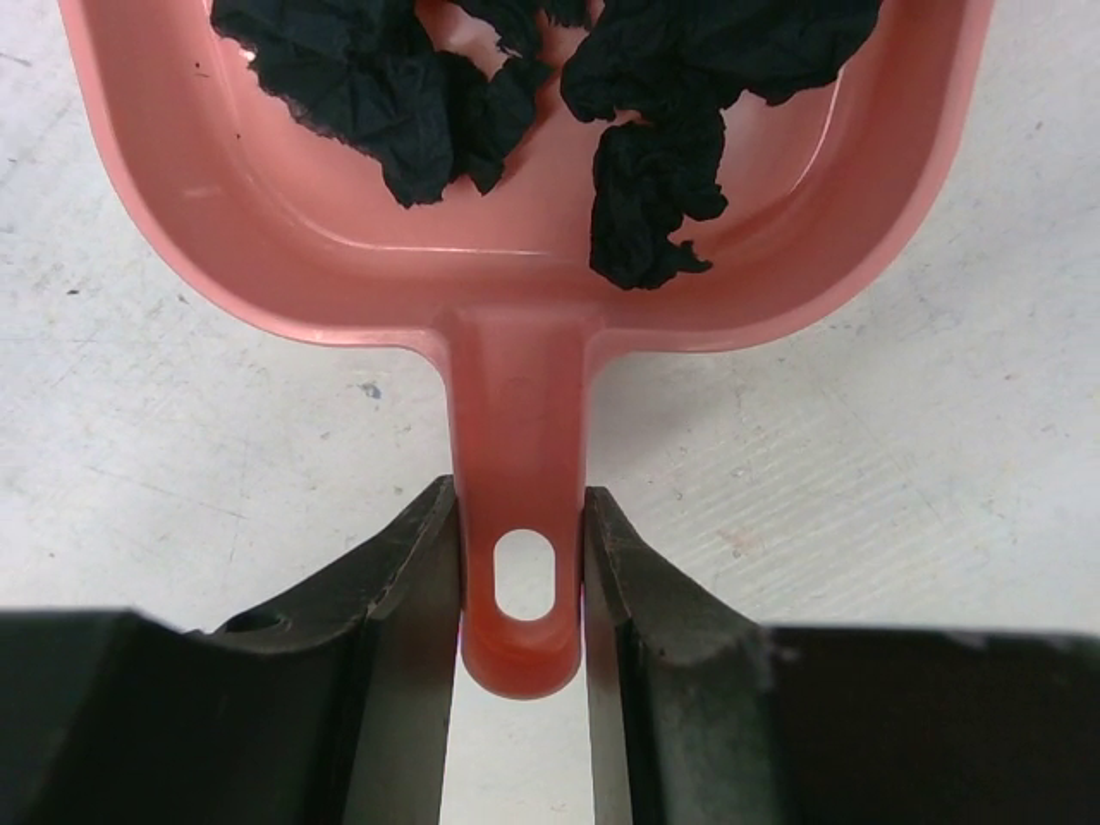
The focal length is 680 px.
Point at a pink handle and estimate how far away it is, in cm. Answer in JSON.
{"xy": [518, 365], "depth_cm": 12.7}
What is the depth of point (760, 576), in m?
0.194
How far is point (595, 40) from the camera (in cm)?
11.9
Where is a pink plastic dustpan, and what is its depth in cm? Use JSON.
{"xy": [277, 222], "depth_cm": 14.1}
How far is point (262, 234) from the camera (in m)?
0.137
